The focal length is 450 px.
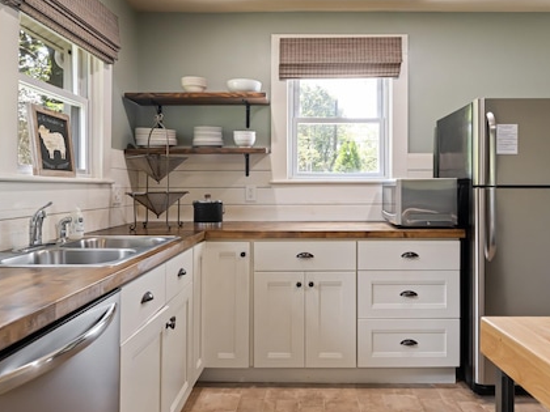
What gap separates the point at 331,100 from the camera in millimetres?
3207

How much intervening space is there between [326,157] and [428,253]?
1041mm

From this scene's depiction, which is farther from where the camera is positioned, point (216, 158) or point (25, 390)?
point (216, 158)

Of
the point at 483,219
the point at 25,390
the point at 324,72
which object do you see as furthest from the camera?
the point at 324,72

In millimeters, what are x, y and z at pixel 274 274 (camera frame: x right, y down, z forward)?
(-5, 382, 2518)

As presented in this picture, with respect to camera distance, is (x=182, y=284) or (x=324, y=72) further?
(x=324, y=72)

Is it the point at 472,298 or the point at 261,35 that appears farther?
the point at 261,35

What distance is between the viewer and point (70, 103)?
7.73ft

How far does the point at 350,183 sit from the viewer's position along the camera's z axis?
311cm

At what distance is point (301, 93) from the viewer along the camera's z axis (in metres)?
3.20

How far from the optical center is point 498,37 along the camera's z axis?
3143 mm

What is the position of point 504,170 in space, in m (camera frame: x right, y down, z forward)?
(1.21, -0.19, 2.38)

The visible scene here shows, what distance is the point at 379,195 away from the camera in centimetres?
314

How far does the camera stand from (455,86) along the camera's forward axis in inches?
124

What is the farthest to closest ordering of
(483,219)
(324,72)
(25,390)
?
(324,72)
(483,219)
(25,390)

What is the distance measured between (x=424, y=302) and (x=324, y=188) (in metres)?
1.02

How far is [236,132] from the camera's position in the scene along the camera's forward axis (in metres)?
2.93

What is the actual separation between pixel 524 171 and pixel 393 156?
90 centimetres

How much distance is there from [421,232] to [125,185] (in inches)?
73.3

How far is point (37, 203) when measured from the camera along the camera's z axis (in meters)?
1.89

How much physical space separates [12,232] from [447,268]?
217cm

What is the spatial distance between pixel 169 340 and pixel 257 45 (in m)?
2.14

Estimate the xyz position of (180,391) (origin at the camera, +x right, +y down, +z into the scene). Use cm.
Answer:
(-43, 84, 201)
